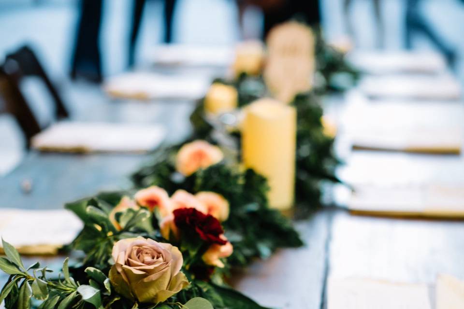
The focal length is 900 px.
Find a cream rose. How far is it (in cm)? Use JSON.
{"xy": [147, 270], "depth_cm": 79.5}
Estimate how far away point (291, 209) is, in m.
1.145
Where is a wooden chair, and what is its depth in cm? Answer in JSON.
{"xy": [38, 71], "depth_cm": 180.1}
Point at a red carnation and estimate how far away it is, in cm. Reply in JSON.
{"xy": [199, 224], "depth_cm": 86.4}
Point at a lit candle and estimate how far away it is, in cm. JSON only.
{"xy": [271, 147], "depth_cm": 111.4}
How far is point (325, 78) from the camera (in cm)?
175.8
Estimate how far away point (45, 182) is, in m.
1.252
